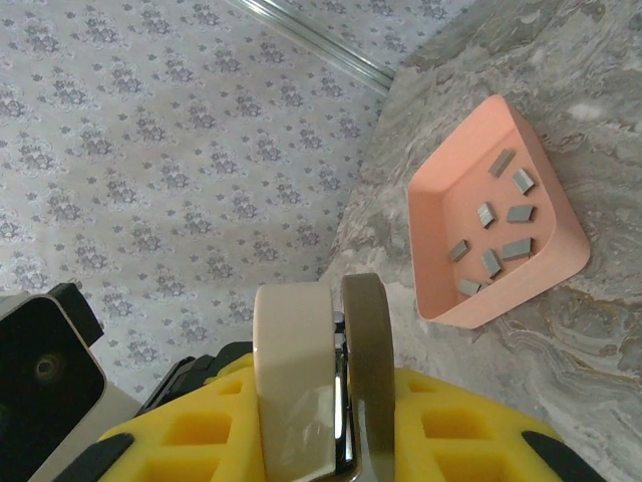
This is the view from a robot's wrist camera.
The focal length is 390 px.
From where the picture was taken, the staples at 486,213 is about 35 centimetres away.
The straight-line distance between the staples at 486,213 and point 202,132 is 52 centimetres.
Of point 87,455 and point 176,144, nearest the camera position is point 87,455.
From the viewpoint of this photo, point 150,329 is 65 centimetres away.
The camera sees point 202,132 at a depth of 69 centimetres.
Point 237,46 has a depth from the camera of 71 centimetres.
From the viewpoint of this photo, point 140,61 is 66 centimetres away.
